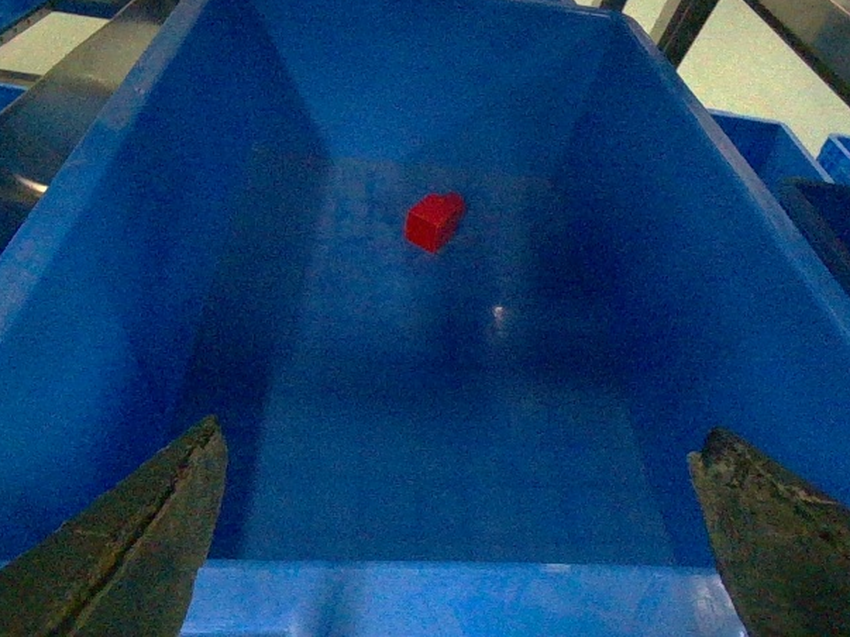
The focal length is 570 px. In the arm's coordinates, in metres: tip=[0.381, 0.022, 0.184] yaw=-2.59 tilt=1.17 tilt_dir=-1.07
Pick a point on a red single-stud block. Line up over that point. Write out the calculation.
Red single-stud block: at (433, 220)
Where the gripper would land: (368, 625)
Error right in the picture: about 0.037 m
Error up in the picture: about 0.306 m
Picture right, in the arm's axes = (cos(yaw), sin(yaw)) = (cos(-2.59), sin(-2.59)) = (-0.852, -0.524)
Picture up, in the arm's axes = (-sin(yaw), cos(yaw)) = (0.524, -0.852)
Move = error right * picture right + error up * picture up = 0.037 * (-0.852, -0.524) + 0.306 * (0.524, -0.852) = (0.129, -0.280) m
Target = tip + move = (0.381, 0.022) + (0.129, -0.280) = (0.510, -0.258) m
Distance to move = sqrt(0.129^2 + (-0.280)^2) = 0.308 m
Lined up to begin with (within 0.02 m)? 0.308 >= 0.02, so no
